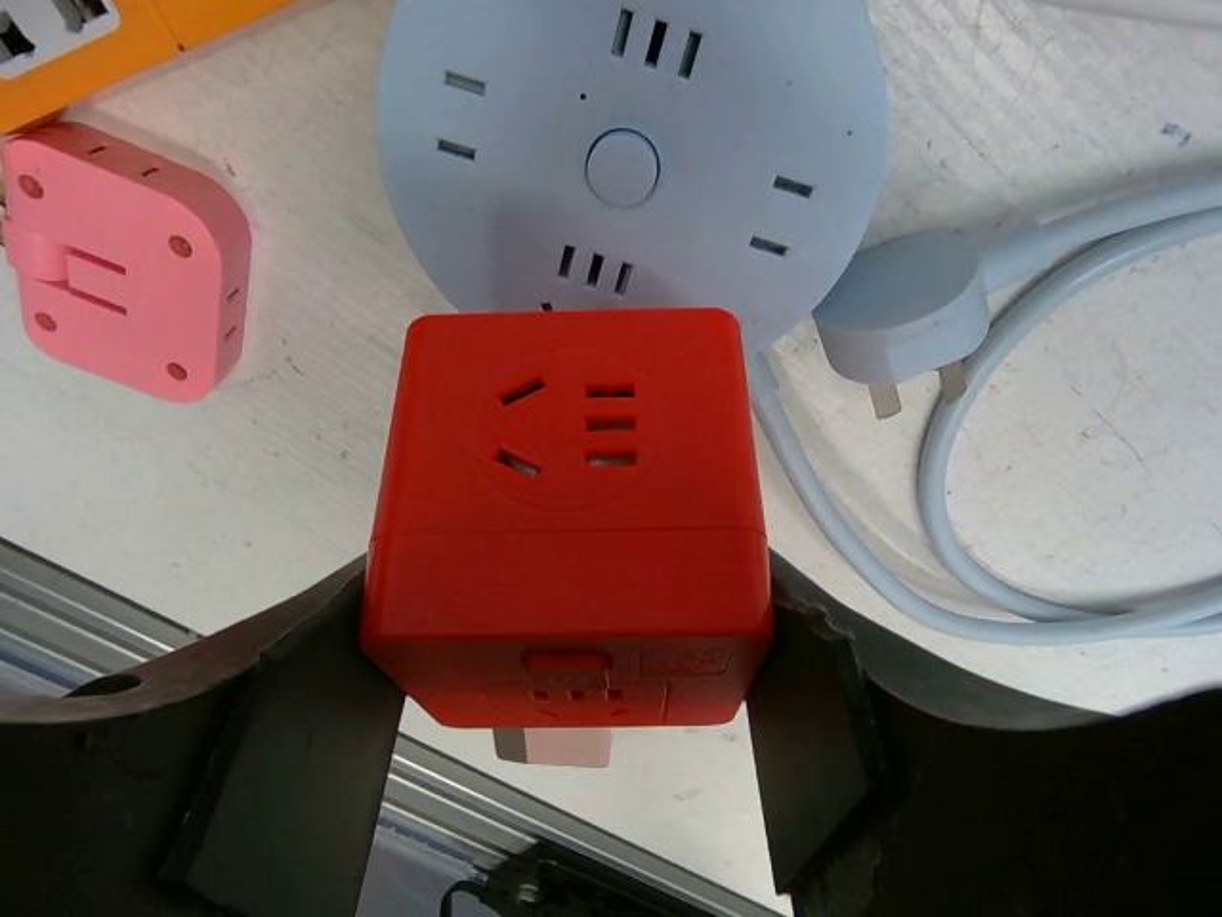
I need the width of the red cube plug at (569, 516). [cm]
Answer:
5.7 centimetres.
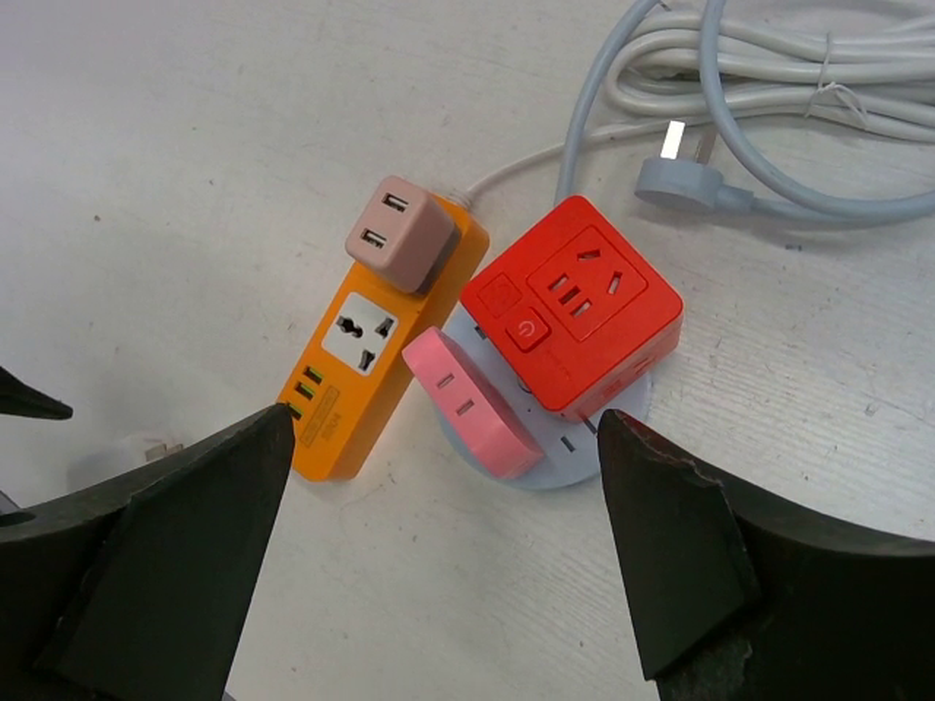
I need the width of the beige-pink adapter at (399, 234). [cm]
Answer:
4.4 centimetres.
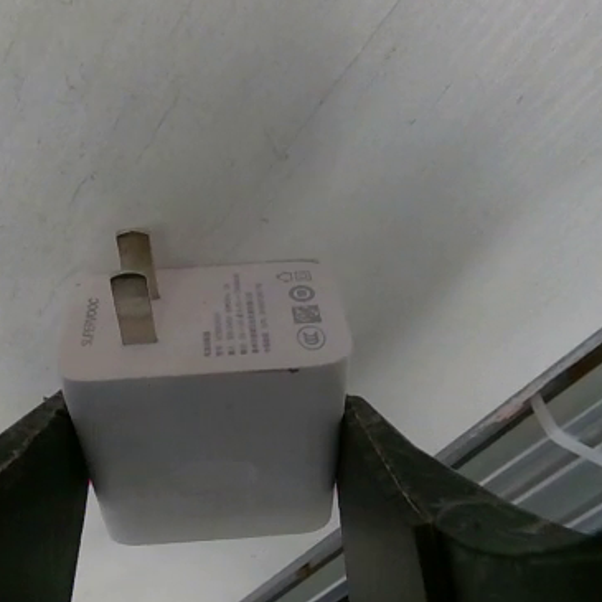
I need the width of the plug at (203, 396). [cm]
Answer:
5.2 centimetres.
